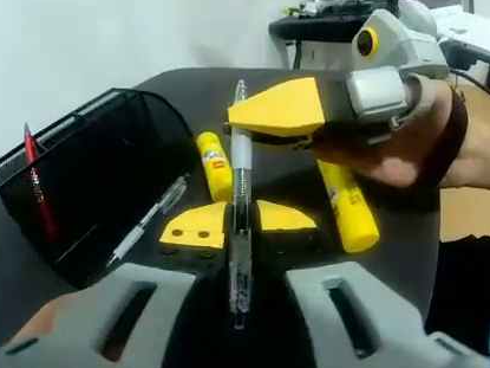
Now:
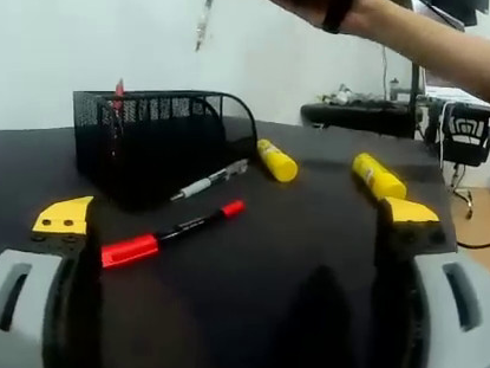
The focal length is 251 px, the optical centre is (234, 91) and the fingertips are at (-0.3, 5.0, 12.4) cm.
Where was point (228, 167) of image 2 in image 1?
[163, 197]
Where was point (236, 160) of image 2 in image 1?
[172, 182]
